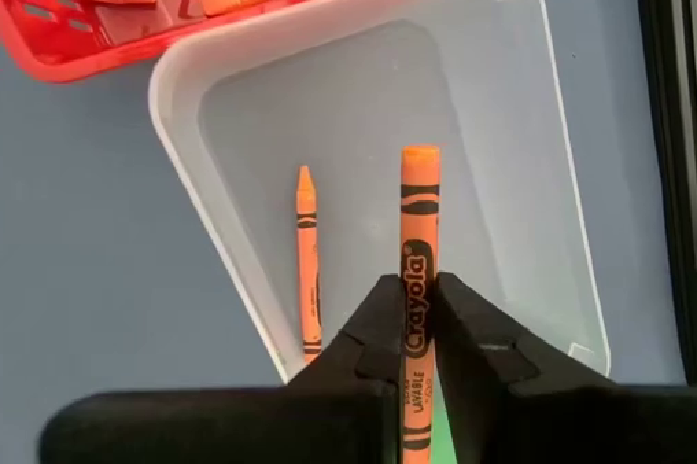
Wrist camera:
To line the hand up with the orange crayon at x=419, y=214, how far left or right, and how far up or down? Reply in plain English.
About 0.002 m to the left and 0.025 m up.
